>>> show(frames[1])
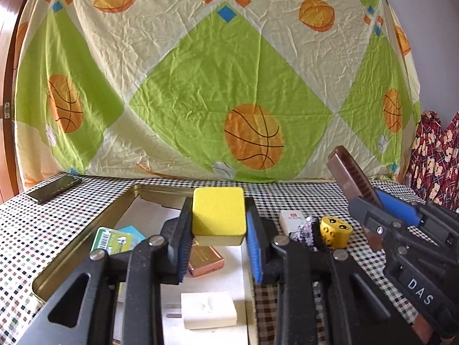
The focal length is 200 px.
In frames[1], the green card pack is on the left.
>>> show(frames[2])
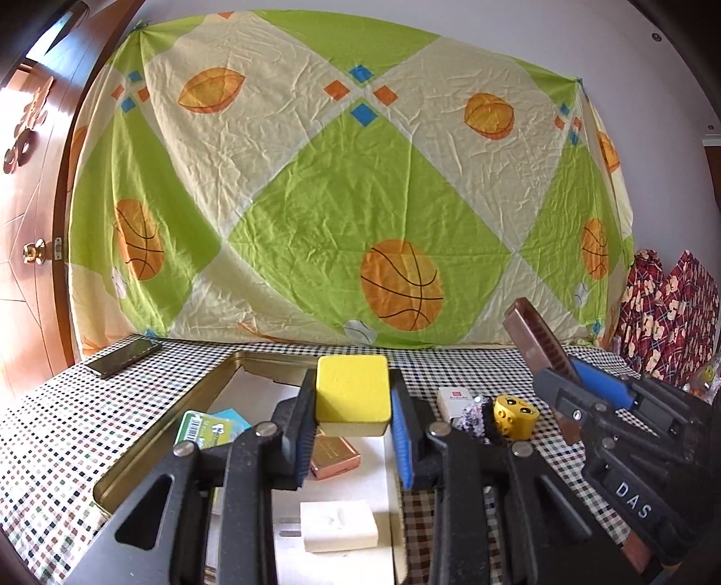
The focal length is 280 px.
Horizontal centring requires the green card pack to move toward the right.
